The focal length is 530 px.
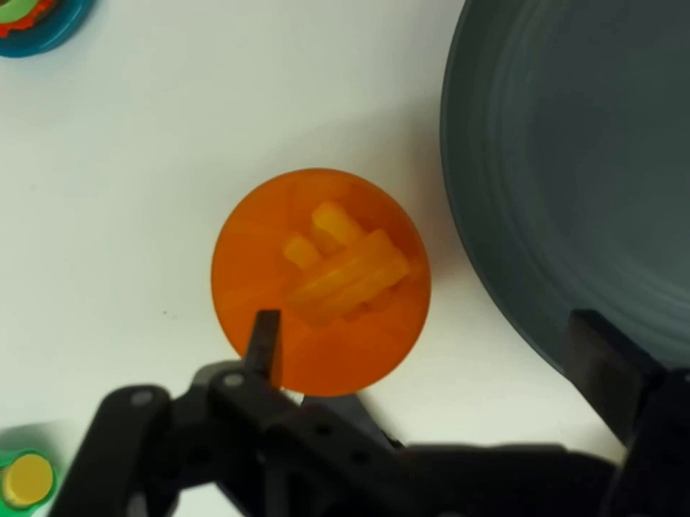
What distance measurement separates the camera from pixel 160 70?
270 millimetres

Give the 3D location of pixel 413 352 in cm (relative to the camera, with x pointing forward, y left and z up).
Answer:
(25.5, -3.3, -4.5)

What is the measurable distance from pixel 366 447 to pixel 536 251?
16.1 cm

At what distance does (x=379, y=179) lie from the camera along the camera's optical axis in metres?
0.252

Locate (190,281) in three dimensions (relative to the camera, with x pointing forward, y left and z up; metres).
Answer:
(0.275, 0.082, -0.012)

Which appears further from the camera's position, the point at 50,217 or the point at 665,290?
the point at 50,217

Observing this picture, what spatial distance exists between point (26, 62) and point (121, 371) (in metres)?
0.180

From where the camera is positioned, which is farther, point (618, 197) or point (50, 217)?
point (50, 217)

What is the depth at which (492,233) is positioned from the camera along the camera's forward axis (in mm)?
221

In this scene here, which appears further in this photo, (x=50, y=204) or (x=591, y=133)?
(x=50, y=204)

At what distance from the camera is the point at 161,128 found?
27.2 centimetres

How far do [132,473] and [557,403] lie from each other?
209 mm

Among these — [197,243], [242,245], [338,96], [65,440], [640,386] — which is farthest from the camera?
[65,440]

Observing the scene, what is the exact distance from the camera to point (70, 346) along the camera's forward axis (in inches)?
11.55

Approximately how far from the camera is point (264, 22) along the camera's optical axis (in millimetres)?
257

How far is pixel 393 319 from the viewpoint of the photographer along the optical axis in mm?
184

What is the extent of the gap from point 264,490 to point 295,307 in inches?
3.45

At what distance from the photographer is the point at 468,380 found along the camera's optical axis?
0.251m

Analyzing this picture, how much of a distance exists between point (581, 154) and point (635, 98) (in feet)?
0.099

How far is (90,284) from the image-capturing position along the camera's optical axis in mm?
288

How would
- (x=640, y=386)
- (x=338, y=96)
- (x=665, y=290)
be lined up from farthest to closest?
(x=338, y=96)
(x=665, y=290)
(x=640, y=386)

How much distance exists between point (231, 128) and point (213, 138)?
0.035ft

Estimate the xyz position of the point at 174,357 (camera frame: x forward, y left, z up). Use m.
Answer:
(0.281, 0.092, -0.054)
